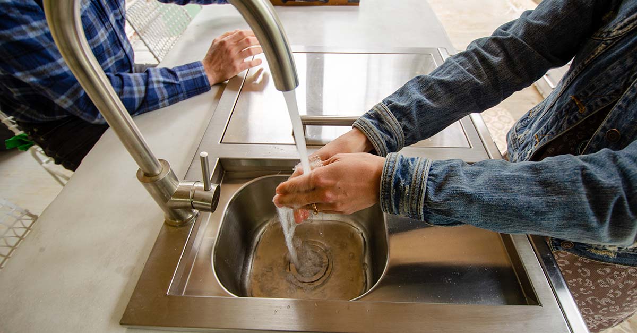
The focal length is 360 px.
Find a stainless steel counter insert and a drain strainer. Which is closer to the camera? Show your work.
Stainless steel counter insert: pixel (328, 96), depth ~ 92.1 cm
Drain strainer: pixel (311, 265), depth ~ 78.0 cm
Compare the depths: 78.0 < 92.1
Answer: drain strainer
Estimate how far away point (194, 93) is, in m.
0.946
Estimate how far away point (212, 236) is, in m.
0.669
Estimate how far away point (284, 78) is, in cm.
40.0
